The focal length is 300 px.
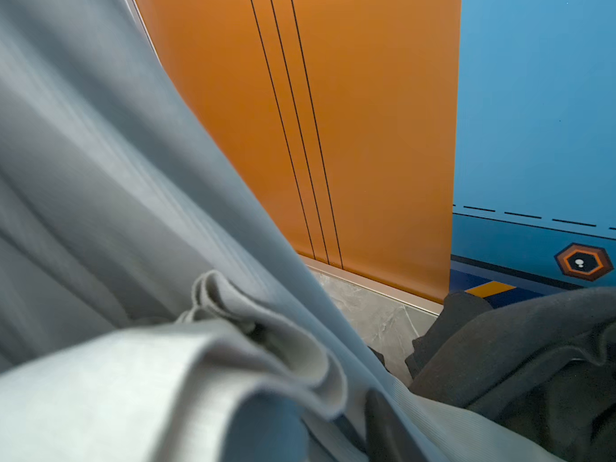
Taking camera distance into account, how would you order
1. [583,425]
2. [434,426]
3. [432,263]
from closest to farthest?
[434,426], [583,425], [432,263]

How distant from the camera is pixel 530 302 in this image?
0.19 meters

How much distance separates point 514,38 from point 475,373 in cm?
27.4

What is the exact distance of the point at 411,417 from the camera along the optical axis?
149 mm

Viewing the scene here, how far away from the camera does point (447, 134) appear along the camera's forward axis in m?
0.36

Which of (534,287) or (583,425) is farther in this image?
(534,287)

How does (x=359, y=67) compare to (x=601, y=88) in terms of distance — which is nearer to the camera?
(x=601, y=88)

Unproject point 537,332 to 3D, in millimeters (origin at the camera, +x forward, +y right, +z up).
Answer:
(188, 142, -59)

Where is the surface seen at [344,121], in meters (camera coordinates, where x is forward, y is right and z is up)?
(0.435, 0.052, 0.147)

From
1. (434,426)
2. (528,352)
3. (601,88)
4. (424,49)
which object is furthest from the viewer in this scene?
(424,49)

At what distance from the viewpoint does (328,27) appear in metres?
0.38

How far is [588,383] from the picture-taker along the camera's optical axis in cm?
23.1

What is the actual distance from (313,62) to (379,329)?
371 millimetres

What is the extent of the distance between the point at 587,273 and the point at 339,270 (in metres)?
0.36

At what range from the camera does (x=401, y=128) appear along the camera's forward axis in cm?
38.7

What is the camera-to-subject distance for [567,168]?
0.30m

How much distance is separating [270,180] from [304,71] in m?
0.23

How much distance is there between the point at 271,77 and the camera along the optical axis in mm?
479

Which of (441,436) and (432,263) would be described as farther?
(432,263)

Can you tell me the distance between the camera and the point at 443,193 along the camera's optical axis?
397mm

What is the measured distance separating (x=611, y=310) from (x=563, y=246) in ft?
0.64

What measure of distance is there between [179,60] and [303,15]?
336mm

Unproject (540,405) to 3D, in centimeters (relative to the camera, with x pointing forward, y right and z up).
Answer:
(23.7, 18.2, -12.8)
